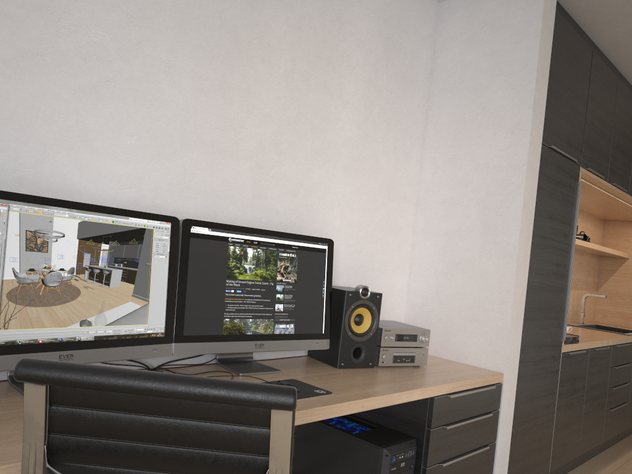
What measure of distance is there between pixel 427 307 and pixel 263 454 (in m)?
2.09

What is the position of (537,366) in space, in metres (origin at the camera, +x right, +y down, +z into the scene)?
(1.18, 0.69, 2.91)

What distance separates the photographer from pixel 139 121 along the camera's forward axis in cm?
183

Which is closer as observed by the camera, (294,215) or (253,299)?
(253,299)

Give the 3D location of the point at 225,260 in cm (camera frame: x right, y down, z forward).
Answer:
(-32, 9, 197)

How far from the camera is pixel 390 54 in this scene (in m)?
2.79

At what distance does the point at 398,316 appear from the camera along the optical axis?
299 centimetres

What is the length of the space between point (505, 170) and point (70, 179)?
1.99 meters

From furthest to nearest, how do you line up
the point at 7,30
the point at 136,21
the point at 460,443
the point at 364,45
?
the point at 364,45, the point at 460,443, the point at 136,21, the point at 7,30

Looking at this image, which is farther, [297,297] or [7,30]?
[297,297]

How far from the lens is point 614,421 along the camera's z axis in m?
4.06

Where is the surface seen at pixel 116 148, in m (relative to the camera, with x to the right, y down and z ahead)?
(-0.65, -0.29, 1.77)

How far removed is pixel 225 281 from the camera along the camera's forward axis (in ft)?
6.44

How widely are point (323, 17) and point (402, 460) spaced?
73.9 inches

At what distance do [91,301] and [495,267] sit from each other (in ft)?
6.23

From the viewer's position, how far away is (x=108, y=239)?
1.64 meters

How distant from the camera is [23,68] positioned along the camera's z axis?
1560 millimetres

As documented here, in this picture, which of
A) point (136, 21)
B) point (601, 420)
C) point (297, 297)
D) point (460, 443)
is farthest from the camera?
point (601, 420)

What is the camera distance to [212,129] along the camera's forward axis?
2.04 meters

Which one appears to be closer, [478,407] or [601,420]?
[478,407]

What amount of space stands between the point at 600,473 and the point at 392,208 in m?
2.33

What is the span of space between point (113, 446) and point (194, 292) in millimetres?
932

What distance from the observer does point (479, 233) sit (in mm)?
2777
